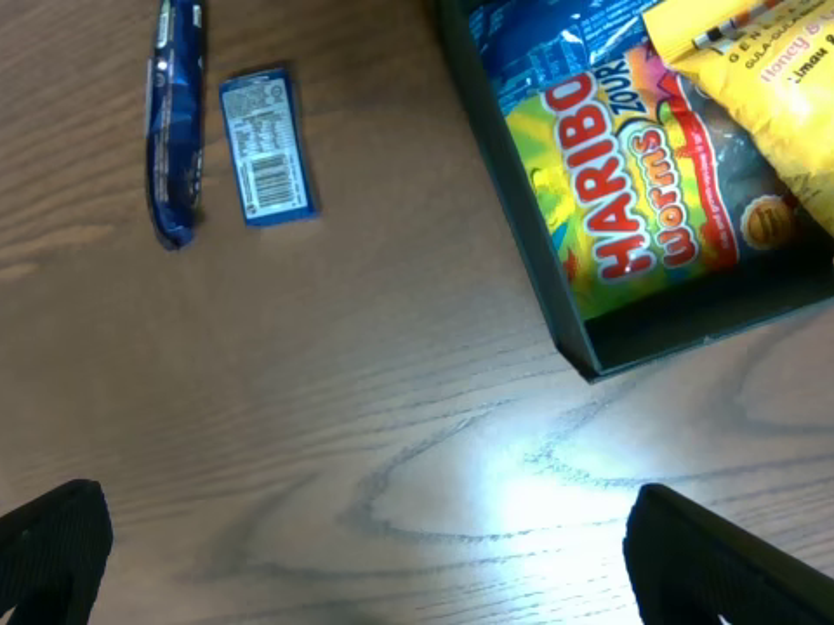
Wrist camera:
Which half of the photo could you skip when looking for the blue packet at (174, 98), left or right?
A. right
B. left
A.

Moving the blue packet at (174, 98) away from the photo's centre by pushing: which side is the pusher on, left or right?
A. right
B. left
A.

